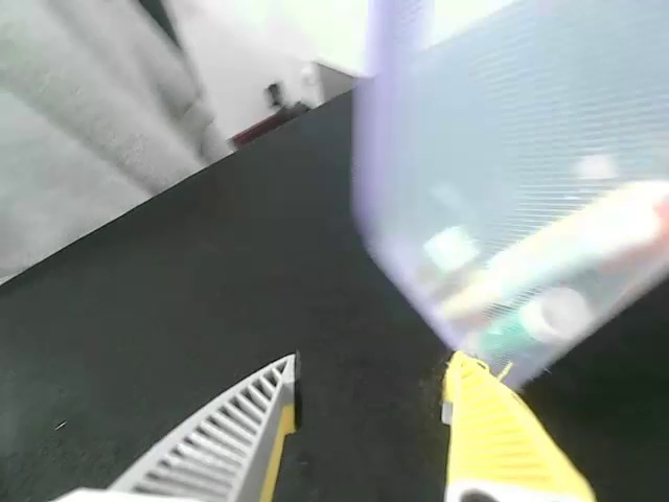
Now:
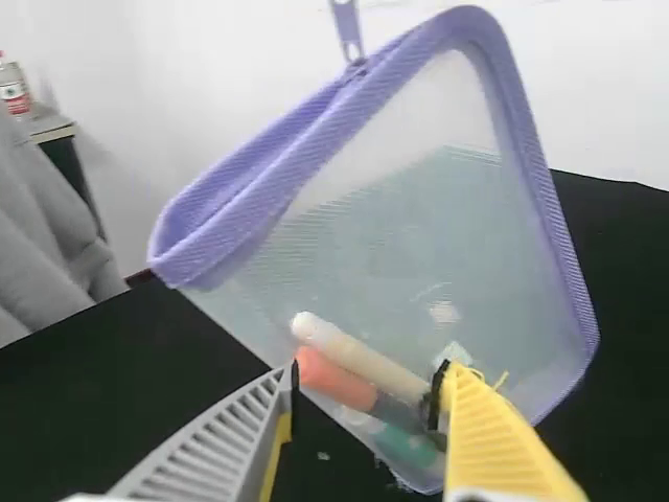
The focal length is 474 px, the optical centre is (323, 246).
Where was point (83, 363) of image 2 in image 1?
[201, 228]
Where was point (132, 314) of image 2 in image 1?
[242, 179]
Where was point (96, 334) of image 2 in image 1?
[211, 199]
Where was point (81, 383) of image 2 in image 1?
[202, 247]
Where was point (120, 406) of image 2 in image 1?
[240, 271]
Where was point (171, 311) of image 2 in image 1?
[281, 176]
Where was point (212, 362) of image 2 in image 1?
[326, 231]
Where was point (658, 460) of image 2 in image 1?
out of view
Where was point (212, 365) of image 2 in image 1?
[326, 234]
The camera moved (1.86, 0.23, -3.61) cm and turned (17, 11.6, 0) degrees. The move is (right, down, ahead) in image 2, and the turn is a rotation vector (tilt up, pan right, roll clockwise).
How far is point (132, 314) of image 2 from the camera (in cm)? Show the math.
In image 1: (242, 179)
Lens distortion: small
Corrected for the turn = (242, 179) rotated by (-17, -11.6, 0) degrees = (137, 321)
Shift in y = 321 − 314 = 7 px, too small to triangulate
Depth ≈ 45.1 cm
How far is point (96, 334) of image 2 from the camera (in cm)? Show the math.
In image 1: (211, 199)
Lens distortion: small
Corrected for the turn = (211, 199) rotated by (-17, -11.6, 0) degrees = (100, 343)
Shift in y = 343 − 334 = 9 px, too small to triangulate
Depth ≈ 43.2 cm
